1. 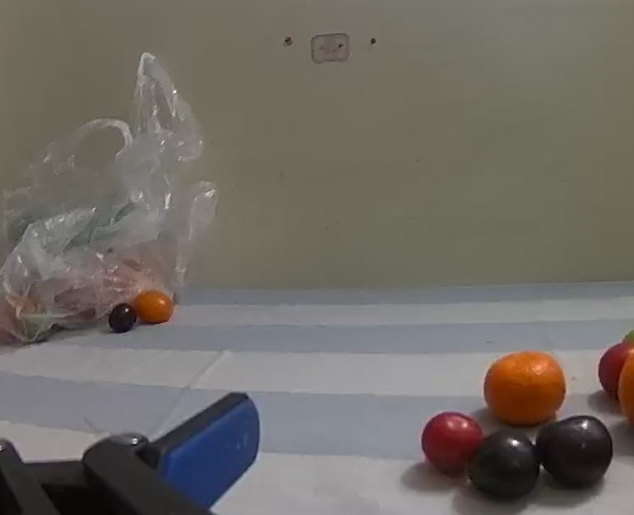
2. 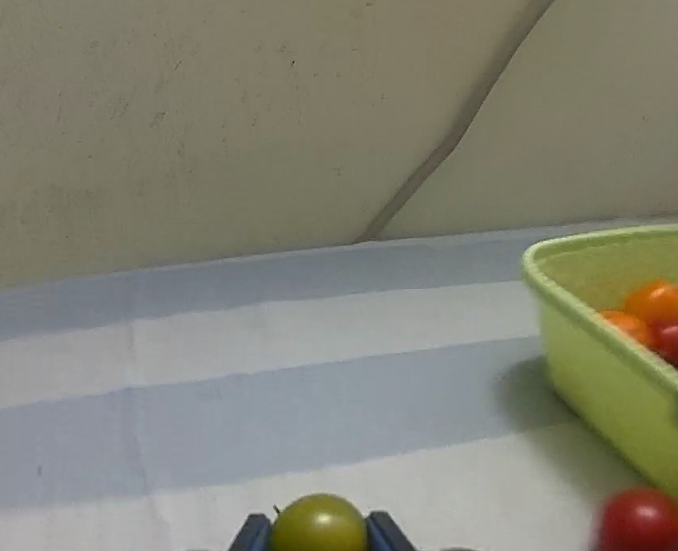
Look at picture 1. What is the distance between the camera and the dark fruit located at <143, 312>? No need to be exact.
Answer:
52 centimetres
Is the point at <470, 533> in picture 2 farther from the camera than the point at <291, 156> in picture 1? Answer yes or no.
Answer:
no
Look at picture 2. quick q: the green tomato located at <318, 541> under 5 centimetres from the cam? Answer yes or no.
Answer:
no
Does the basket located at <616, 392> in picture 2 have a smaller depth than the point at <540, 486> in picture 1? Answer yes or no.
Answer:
yes
